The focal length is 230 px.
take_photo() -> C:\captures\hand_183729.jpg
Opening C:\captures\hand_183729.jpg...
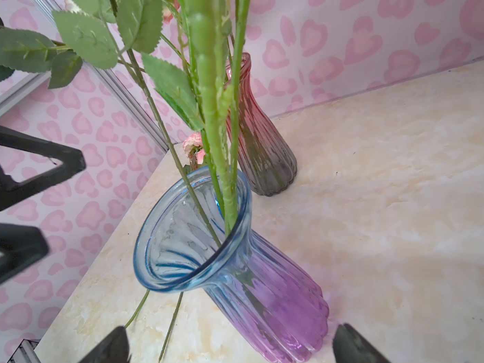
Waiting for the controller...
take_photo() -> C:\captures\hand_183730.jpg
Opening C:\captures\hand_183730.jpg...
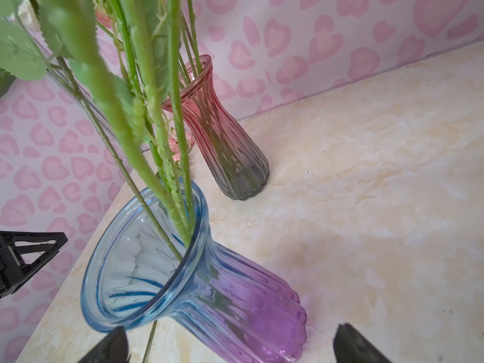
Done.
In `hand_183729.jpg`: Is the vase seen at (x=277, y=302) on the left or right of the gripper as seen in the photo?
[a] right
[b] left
a
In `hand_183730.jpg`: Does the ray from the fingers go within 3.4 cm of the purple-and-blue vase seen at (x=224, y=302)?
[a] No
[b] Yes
a
